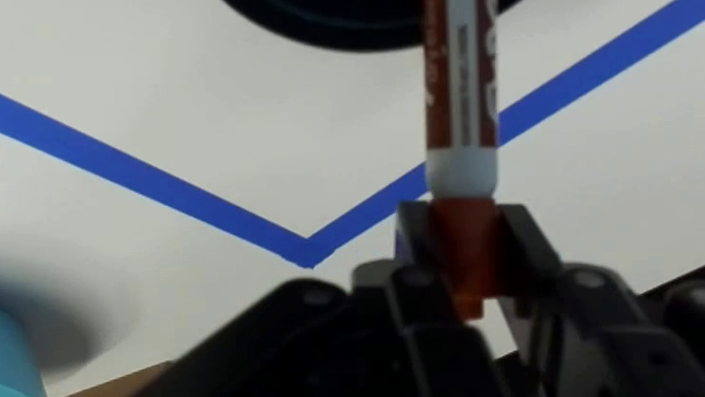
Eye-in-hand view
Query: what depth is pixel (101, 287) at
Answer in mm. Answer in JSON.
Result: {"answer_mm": 446}
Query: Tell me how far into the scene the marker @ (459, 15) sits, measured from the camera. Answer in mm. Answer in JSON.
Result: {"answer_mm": 154}
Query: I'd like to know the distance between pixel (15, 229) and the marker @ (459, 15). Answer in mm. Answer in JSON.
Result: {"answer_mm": 318}
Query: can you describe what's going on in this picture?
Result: a dark gripper is holding a marker over a white surface with blue tape lines that meet in a v shape. part of a round black object shows at the top edge, and a bit of something teal is at the lower left. the gripper end is quite blurry.
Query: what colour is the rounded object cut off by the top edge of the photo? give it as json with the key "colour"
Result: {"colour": "black"}
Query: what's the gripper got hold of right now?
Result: it's holding a marker with a reddish-brown and white body.
